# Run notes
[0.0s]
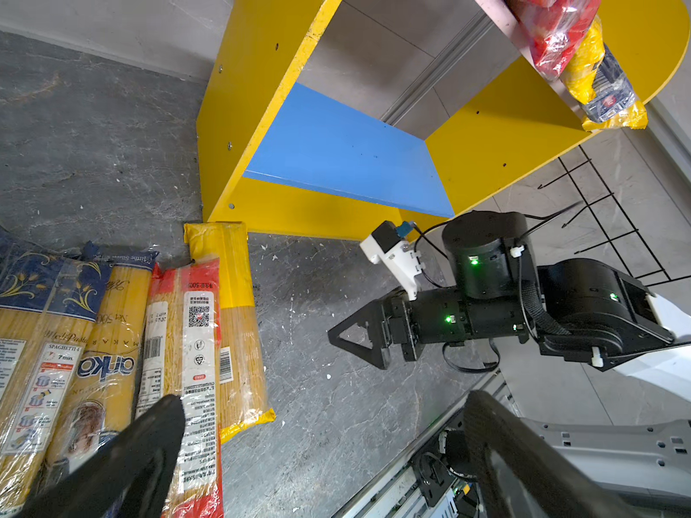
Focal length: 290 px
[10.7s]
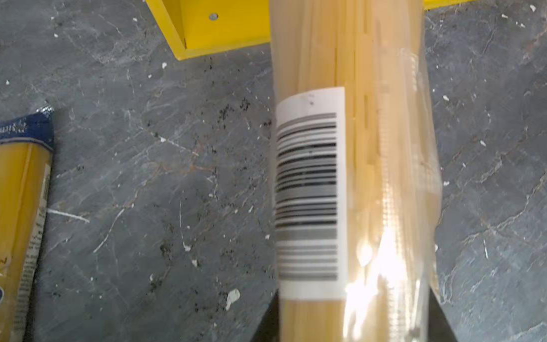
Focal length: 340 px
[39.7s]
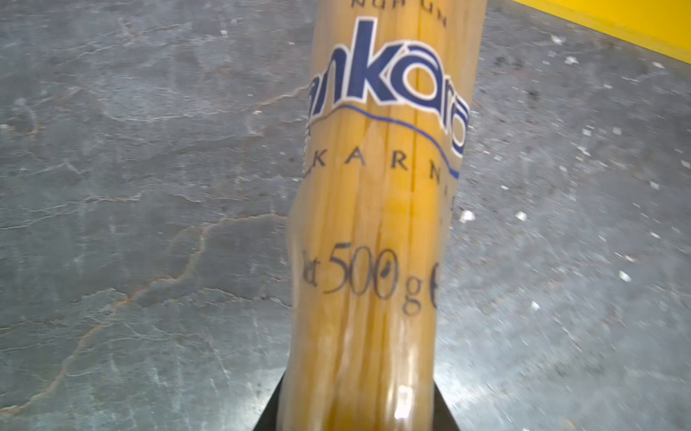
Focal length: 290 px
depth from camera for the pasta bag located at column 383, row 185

About 0.064 m from the camera.

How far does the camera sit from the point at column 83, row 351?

Its depth is about 0.191 m.

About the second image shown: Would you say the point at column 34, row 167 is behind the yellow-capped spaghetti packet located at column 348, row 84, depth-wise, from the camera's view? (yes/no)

yes

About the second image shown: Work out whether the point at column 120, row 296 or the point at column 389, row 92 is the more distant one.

It's the point at column 120, row 296.

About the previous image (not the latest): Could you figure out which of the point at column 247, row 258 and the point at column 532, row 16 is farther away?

The point at column 532, row 16 is deeper.

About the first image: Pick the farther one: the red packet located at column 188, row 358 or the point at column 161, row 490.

It would be the red packet located at column 188, row 358.

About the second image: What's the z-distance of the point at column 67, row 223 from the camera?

Roughly 0.314 m from the viewpoint.

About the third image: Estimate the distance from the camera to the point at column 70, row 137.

Somewhere near 0.208 m.

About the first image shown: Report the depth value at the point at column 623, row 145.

That's 0.592 m.

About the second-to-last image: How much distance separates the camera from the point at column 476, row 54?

I'd estimate 0.327 m.

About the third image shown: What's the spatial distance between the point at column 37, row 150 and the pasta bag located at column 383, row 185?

It's about 0.261 m.

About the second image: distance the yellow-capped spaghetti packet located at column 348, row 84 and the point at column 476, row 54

Roughly 0.348 m.

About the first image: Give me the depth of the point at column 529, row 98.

Around 0.549 m.

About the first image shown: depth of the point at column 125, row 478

The depth is 0.068 m.

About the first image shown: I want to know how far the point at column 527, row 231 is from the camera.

Roughly 0.257 m from the viewpoint.

